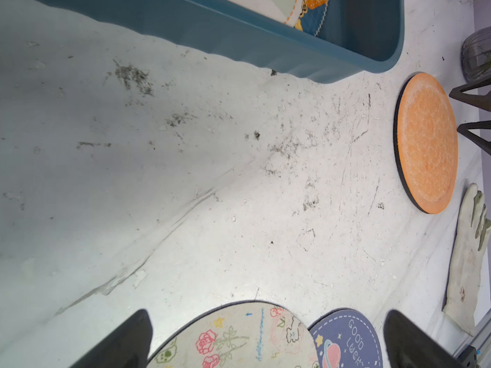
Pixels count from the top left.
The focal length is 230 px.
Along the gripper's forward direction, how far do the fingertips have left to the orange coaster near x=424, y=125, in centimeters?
The orange coaster near x=424, y=125 is 31.6 cm ahead.

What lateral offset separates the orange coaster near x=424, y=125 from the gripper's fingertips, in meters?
Just about 0.246 m to the right.

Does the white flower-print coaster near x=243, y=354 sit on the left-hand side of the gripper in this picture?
yes

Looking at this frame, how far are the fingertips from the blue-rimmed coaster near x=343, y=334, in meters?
Something like 0.207 m.

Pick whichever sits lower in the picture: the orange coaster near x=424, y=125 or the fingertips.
The fingertips are lower in the picture.

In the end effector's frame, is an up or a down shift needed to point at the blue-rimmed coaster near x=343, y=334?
Go down.

